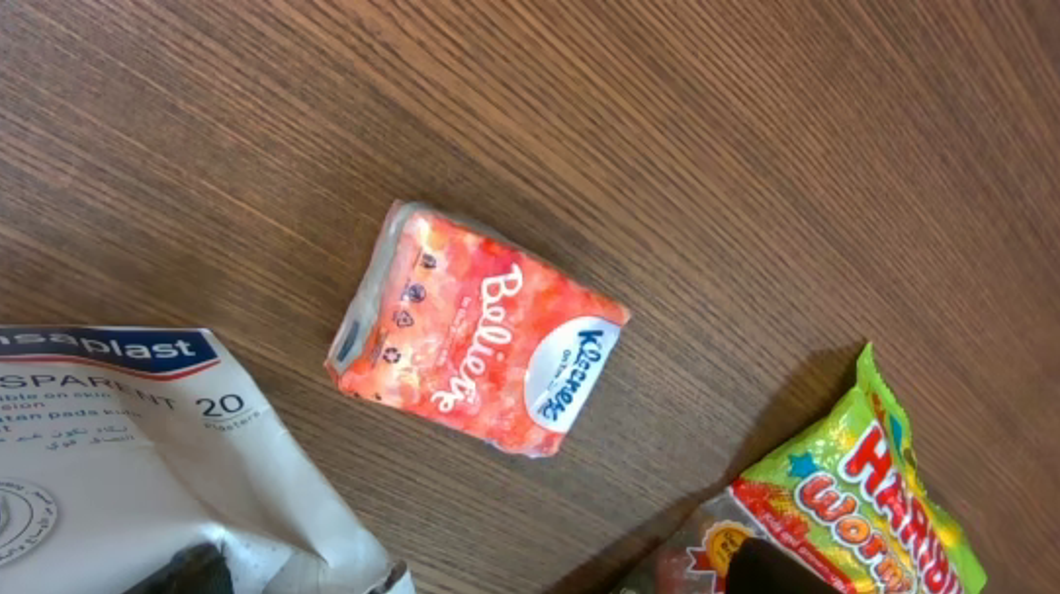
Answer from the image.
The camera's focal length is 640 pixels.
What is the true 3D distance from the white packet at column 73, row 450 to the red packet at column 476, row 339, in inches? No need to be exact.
4 inches
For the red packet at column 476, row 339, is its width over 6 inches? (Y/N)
N
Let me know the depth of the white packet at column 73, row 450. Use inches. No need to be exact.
4 inches
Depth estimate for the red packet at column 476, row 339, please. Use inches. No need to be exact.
7 inches
